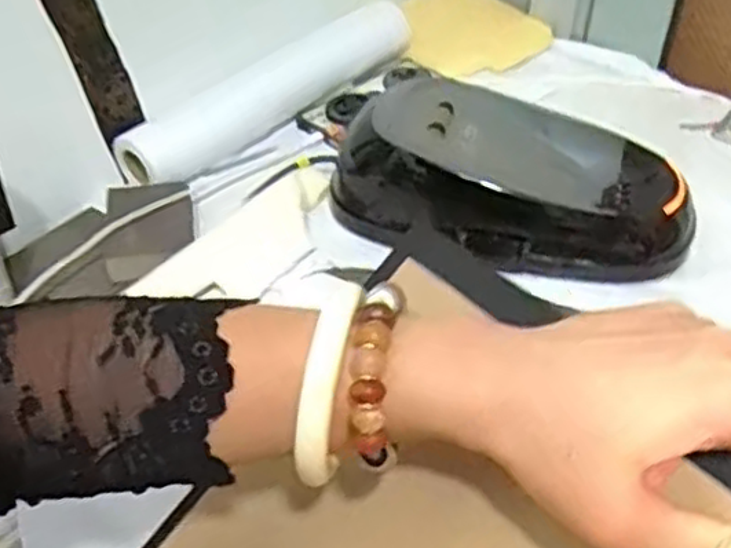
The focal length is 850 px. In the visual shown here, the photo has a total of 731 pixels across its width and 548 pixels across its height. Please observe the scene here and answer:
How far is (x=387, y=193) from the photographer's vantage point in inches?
28.89

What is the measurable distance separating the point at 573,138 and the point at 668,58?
9.29 inches

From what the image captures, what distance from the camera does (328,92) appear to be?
868mm

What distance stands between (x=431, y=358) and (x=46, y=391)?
14.4 centimetres

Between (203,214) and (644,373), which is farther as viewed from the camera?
(203,214)

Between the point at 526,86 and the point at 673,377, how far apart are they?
2.236ft

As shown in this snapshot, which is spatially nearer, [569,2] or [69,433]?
[69,433]

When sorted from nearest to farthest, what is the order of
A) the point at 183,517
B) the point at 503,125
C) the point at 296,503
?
the point at 296,503 → the point at 183,517 → the point at 503,125

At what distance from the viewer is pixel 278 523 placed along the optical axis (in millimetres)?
406

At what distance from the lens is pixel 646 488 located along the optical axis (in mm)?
261

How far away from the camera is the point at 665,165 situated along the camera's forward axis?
2.318 feet

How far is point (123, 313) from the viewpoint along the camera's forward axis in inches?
13.06

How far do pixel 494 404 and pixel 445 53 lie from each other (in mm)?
708

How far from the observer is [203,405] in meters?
0.316

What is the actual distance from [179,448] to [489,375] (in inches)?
4.80

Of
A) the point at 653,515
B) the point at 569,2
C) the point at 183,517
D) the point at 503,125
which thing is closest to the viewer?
the point at 653,515

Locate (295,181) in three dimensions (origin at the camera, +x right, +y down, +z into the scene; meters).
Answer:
(-0.060, -0.080, 0.735)

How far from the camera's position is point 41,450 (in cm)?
32.1

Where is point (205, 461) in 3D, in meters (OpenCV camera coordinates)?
(-0.061, 0.072, 0.327)

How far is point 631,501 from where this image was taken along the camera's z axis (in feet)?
0.860

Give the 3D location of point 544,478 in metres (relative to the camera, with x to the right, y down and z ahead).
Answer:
(0.059, 0.067, 0.276)

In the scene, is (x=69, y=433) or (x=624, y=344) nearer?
(x=624, y=344)

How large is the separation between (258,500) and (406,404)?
0.158 m
